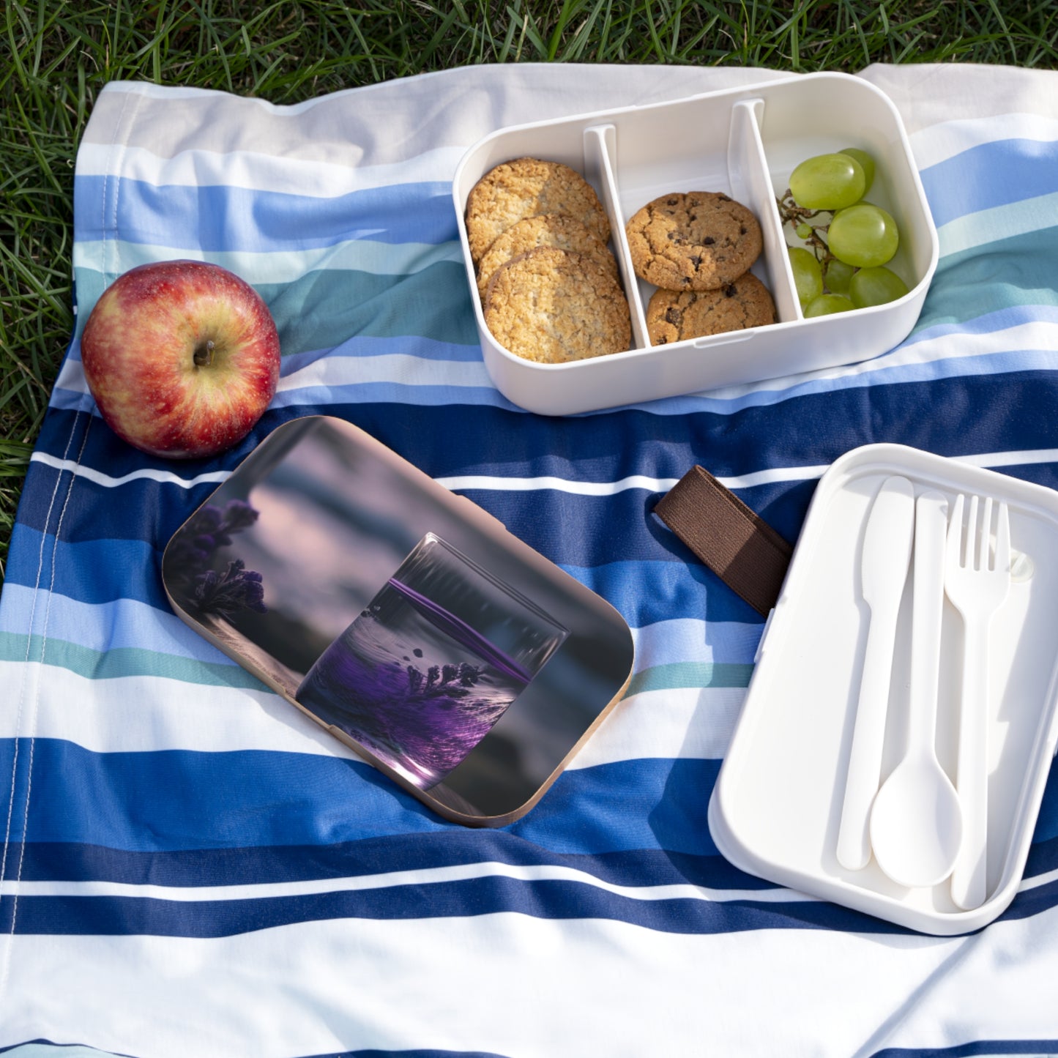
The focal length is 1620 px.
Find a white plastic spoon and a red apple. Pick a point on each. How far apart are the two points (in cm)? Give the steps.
White plastic spoon: at (918, 774), depth ~ 57.5 cm
Red apple: at (180, 358), depth ~ 61.1 cm
Offset in the image plane ~ 31.0 cm
Depth offset = 61.1 - 57.5 = 3.6 cm
Straight-line distance = sqrt(offset in the image plane**2 + depth offset**2) = sqrt(31.0**2 + 3.6**2) = 31.2 cm
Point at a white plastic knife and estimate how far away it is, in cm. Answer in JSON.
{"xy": [875, 658], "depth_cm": 59.0}
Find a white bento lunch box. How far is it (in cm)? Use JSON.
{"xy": [748, 175], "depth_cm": 64.4}
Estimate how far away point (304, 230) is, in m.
0.669
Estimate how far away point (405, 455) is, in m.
0.645
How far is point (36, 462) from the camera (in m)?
0.648
